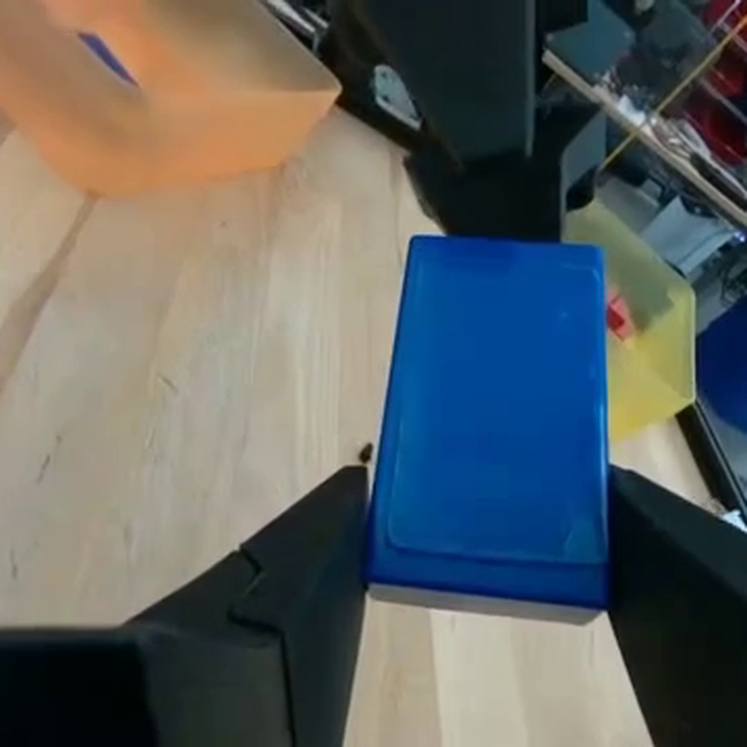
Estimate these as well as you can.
[INFO] width of the blue block located at (488, 490) in scene: 33 mm.
[INFO] viewer distance to the blue block located at (488, 490): 96 mm.
